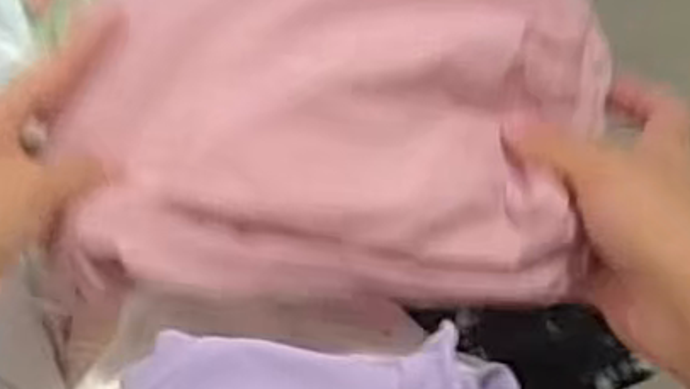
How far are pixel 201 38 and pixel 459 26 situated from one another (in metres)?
0.103

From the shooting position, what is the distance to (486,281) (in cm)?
43.4

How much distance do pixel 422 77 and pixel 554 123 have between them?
55 millimetres

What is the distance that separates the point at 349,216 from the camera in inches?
17.06

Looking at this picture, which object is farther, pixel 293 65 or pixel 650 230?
pixel 293 65

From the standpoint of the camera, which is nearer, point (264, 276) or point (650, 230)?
point (650, 230)

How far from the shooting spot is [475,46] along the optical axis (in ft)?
1.445

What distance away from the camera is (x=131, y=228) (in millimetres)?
419

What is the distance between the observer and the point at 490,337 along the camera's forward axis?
53.2cm

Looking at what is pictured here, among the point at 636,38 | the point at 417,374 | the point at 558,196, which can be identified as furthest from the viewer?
the point at 636,38

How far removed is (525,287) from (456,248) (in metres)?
0.030

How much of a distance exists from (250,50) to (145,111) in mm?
52

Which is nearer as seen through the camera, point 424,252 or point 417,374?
point 417,374

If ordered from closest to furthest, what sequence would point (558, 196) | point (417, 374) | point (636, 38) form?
1. point (417, 374)
2. point (558, 196)
3. point (636, 38)

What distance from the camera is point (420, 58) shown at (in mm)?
443

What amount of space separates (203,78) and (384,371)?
0.148m

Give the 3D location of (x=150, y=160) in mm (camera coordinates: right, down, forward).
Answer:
(-79, -14, 450)

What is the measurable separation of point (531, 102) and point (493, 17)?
0.121 ft

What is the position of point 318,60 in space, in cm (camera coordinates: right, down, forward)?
(-1.1, -5.3, 44.5)

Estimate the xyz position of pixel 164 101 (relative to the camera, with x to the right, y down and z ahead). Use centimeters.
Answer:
(-7.5, -3.9, 45.6)

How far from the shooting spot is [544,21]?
0.440 metres

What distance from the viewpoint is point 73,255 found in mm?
423

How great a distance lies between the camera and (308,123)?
447mm
